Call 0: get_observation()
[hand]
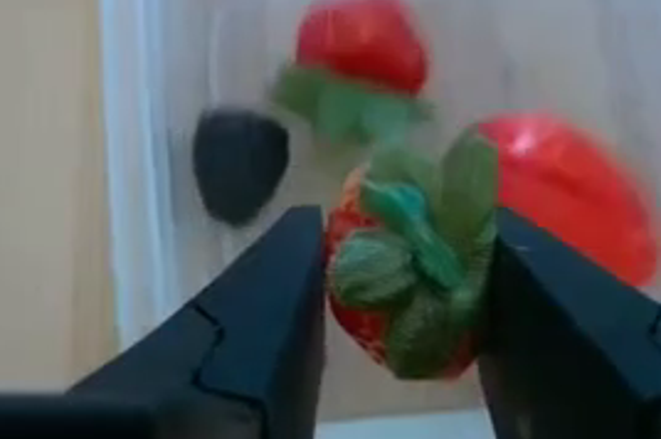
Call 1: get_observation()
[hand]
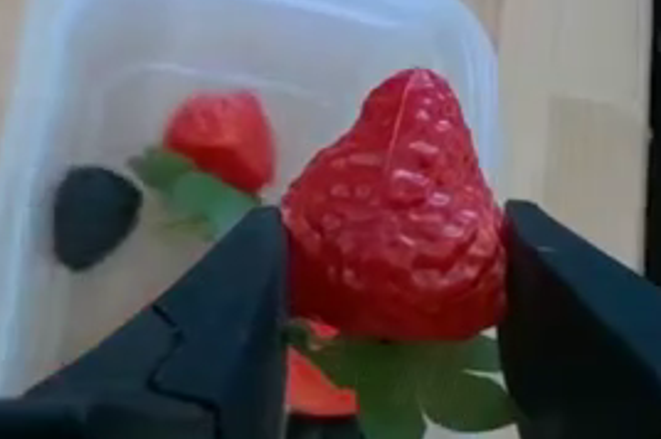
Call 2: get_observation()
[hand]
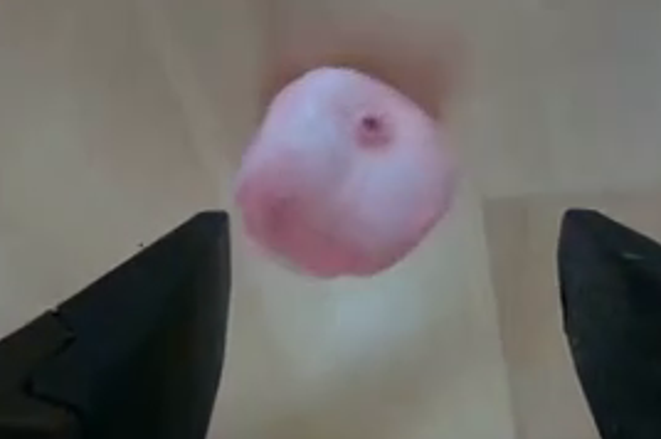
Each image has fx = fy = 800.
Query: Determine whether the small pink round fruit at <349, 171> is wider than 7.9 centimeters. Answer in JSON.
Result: {"value": false}
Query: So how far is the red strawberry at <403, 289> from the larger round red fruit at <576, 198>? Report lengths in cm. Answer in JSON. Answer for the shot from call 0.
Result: {"value_cm": 8}
